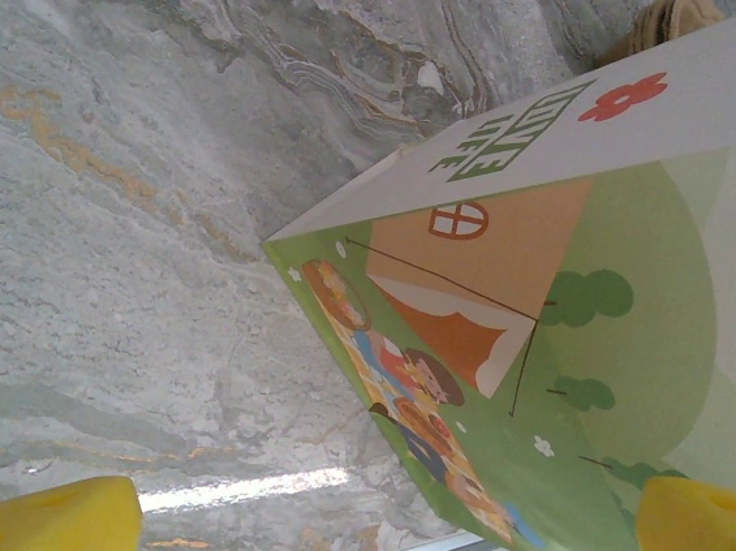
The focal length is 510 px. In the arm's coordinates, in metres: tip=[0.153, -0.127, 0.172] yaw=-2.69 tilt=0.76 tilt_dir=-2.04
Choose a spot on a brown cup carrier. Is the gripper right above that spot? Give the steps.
Brown cup carrier: pixel (665, 20)
Spot straight below the gripper: (163, 387)
Error right in the picture ≈ 0.323 m
Error up in the picture ≈ 0.240 m
Picture right, in the arm's axes = (cos(yaw), sin(yaw)) = (cos(-2.69), sin(-2.69)) = (-0.900, -0.436)
Picture up, in the arm's axes = (-sin(yaw), cos(yaw)) = (0.436, -0.900)
Move = error right × picture right + error up × picture up = 0.323 × (-0.900, -0.436) + 0.240 × (0.436, -0.900) = (-0.186, -0.357) m
New position = tip + move = (0.153, -0.127) + (-0.186, -0.357) = (-0.033, -0.484) m
Distance to move = √((-0.186)² + (-0.357)²) = 0.403 m
Lined up (within 0.02 m)? 0.403 ≥ 0.02, so no
